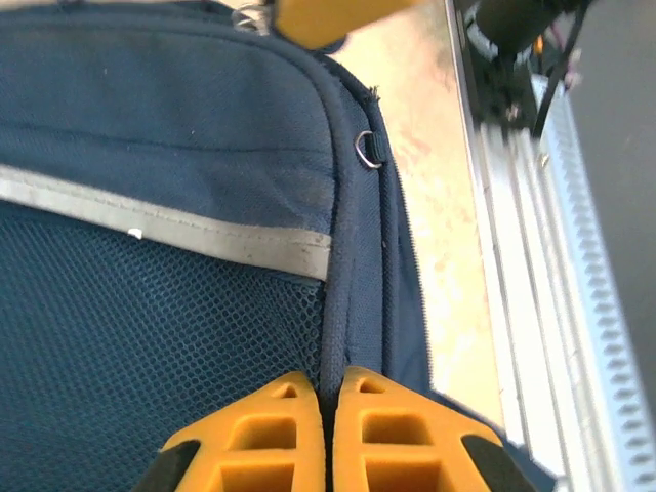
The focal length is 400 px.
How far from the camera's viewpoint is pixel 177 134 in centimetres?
11.0

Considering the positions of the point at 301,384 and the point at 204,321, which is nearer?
the point at 301,384

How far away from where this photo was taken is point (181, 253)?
10.6 cm

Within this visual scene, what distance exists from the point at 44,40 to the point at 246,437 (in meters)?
0.13

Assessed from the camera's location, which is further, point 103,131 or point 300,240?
point 103,131

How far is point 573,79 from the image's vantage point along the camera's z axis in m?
0.42

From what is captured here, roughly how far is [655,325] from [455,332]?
0.20 m

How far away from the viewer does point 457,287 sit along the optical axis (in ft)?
0.94

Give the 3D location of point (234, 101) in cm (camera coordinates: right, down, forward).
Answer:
(-2.3, -3.7, 10.4)

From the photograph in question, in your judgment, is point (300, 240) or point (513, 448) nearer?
point (300, 240)

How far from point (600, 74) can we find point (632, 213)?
17.4 centimetres

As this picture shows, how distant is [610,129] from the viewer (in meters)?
0.41

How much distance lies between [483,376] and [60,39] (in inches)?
11.19

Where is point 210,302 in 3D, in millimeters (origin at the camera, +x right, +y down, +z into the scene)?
(-29, 15, 103)

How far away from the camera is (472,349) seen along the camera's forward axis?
0.27m

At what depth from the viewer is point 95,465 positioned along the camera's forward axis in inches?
4.17

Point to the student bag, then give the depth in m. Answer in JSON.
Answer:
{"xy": [154, 103], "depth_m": 0.112}

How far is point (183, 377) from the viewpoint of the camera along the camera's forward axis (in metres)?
0.10
